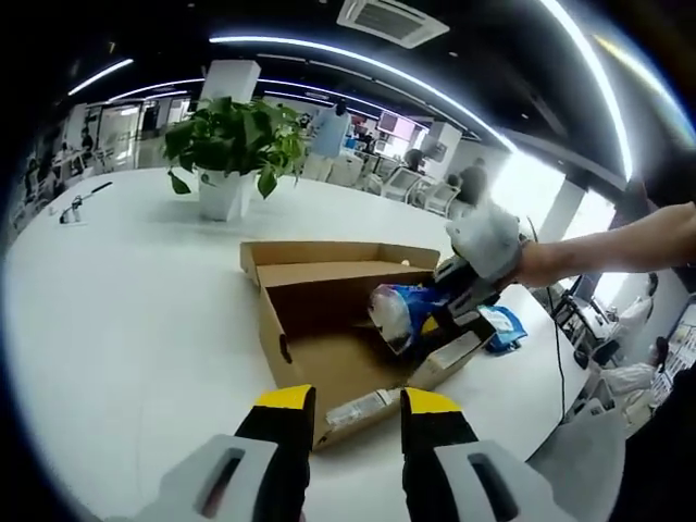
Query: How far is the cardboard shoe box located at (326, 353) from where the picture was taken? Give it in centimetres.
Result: Approximately 28.5 cm.
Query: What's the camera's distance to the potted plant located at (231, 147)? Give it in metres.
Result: About 0.321 m.
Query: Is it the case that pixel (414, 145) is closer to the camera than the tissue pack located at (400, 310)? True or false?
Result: false
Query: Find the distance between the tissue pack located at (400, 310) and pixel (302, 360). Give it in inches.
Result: Somewhere around 5.3 in.
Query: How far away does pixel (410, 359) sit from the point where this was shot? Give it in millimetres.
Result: 319 mm or so.
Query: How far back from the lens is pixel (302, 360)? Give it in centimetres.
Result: Around 26.5 cm.
